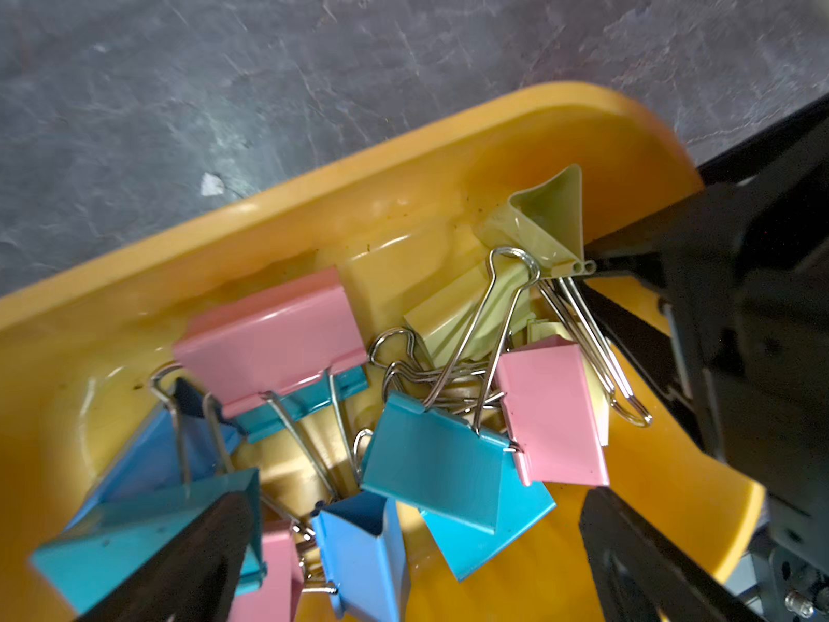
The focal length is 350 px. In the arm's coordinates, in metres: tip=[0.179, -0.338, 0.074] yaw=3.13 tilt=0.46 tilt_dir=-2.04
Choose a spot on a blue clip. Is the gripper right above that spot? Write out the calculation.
Blue clip: pixel (359, 532)
Going straight down, the gripper lands at: (401, 461)
Error right in the image ≈ -0.014 m
Error up in the image ≈ -0.028 m
Image right, in the arm's axes = (cos(yaw), sin(yaw)) = (cos(3.13), sin(3.13)) = (-1.000, 0.012)
Image up, in the arm's axes = (-sin(yaw), cos(yaw)) = (-0.012, -1.000)
Move = error right * image right + error up * image up = -0.014 * (-1.000, 0.012) + (-0.028) * (-0.012, -1.000) = (0.014, 0.028) m
Target = tip + move = (0.179, -0.338) + (0.014, 0.028) = (0.193, -0.310) m
Length of the move = sqrt(0.014^2 + 0.028^2) = 0.031 m
Lined up (within 0.02 m)? 0.031 >= 0.02, so no
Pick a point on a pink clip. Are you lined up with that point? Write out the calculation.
Pink clip: pixel (262, 344)
Going straight down, the gripper lands at: (401, 461)
Error right in the image ≈ -0.042 m
Error up in the image ≈ 0.040 m
Image right, in the arm's axes = (cos(yaw), sin(yaw)) = (cos(3.13), sin(3.13)) = (-1.000, 0.012)
Image up, in the arm's axes = (-sin(yaw), cos(yaw)) = (-0.012, -1.000)
Move = error right * image right + error up * image up = -0.042 * (-1.000, 0.012) + 0.040 * (-0.012, -1.000) = (0.042, -0.041) m
Target = tip + move = (0.179, -0.338) + (0.042, -0.041) = (0.221, -0.379) m
Length of the move = sqrt(0.042^2 + (-0.041)^2) = 0.059 m
Lined up (within 0.02 m)? 0.059 >= 0.02, so no
